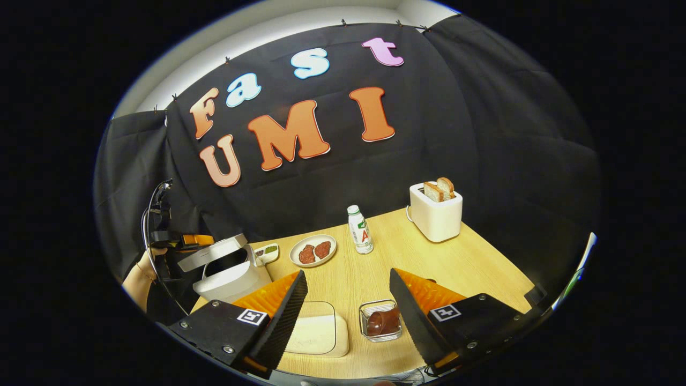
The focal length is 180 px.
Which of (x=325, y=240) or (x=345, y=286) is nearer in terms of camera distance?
(x=345, y=286)

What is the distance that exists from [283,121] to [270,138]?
0.11m

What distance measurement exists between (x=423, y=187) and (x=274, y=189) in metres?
0.71

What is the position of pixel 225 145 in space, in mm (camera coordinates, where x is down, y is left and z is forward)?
(-327, 671, 749)

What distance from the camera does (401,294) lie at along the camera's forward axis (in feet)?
0.36

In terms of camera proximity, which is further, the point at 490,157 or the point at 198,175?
the point at 198,175

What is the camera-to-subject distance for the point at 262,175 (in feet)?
2.71

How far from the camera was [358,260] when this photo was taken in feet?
1.78

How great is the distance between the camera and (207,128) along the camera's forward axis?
0.70 m

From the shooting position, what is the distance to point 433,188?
0.49 metres

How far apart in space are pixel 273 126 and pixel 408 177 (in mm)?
747

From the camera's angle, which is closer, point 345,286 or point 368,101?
point 345,286

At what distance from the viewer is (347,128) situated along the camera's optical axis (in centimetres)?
76.4

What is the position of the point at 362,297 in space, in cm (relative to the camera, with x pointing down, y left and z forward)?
(29.9, -4.3, 37.8)

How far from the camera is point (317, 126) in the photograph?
751 millimetres

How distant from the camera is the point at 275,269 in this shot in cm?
60.0

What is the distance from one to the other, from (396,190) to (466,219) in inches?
22.52

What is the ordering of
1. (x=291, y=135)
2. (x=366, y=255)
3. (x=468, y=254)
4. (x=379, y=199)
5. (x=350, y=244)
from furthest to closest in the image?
(x=379, y=199) → (x=291, y=135) → (x=350, y=244) → (x=366, y=255) → (x=468, y=254)

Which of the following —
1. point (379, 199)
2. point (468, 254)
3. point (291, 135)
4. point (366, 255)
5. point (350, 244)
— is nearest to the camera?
point (468, 254)

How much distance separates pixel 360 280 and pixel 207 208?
42.88 inches

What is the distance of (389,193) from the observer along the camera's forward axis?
88.6 centimetres

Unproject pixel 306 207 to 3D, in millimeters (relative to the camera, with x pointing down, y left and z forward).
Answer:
(66, 207, 898)

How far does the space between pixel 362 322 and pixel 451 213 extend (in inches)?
16.05
